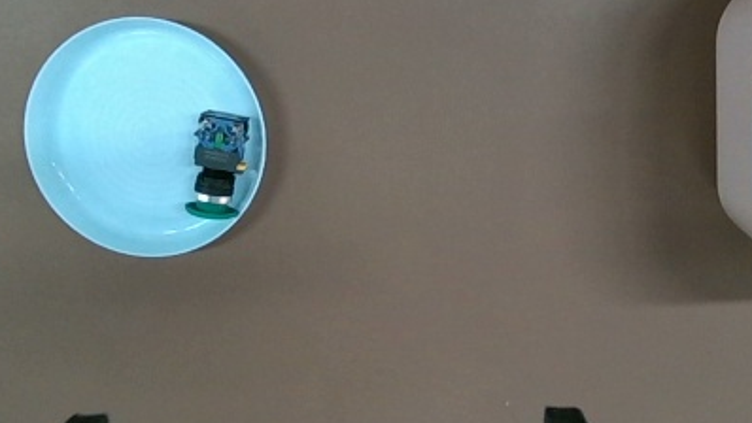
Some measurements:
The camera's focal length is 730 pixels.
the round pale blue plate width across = 183 mm
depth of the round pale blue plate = 562 mm
